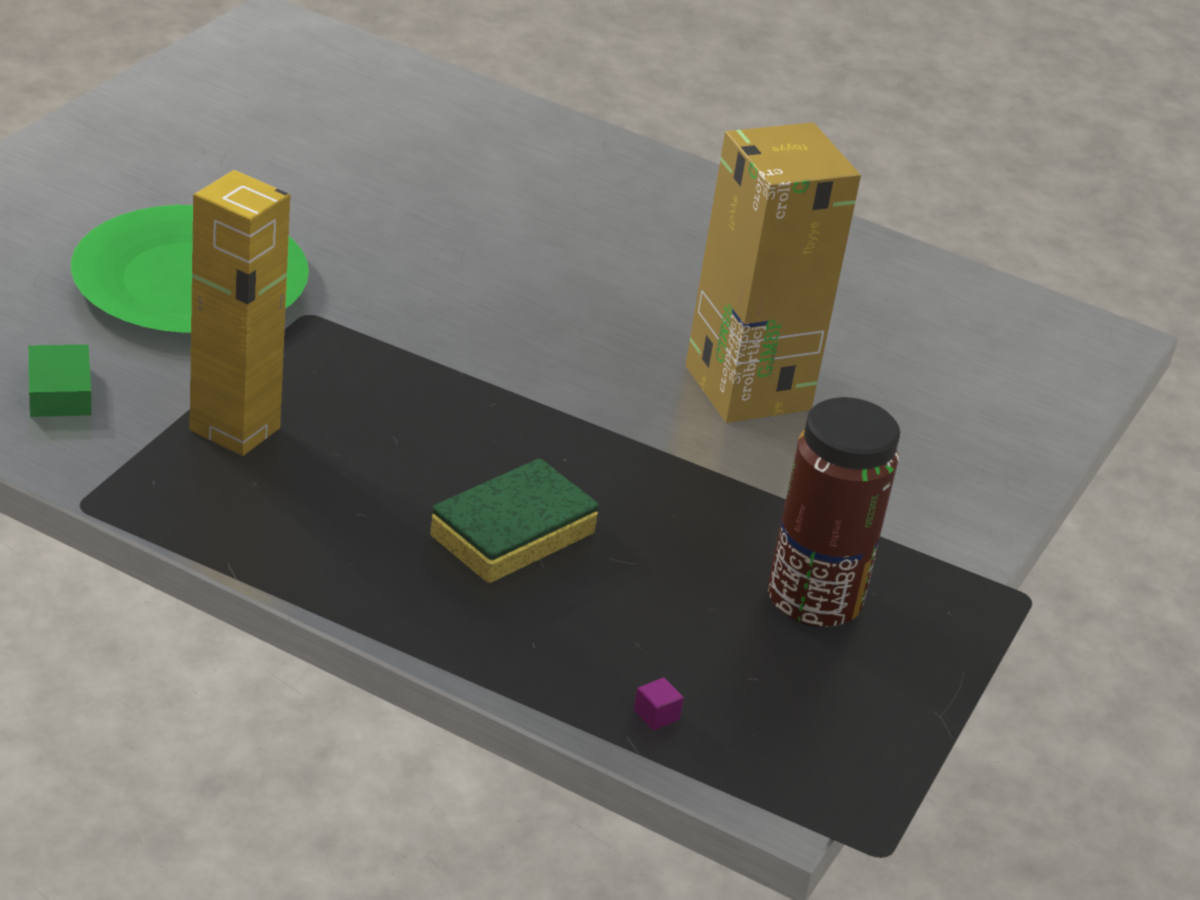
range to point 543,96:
3.73 metres
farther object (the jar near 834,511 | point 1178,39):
Point 1178,39
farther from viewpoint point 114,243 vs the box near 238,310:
Point 114,243
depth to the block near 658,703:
1.35 metres
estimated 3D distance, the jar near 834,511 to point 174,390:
0.47 metres
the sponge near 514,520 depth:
1.46 metres
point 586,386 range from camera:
1.63 metres
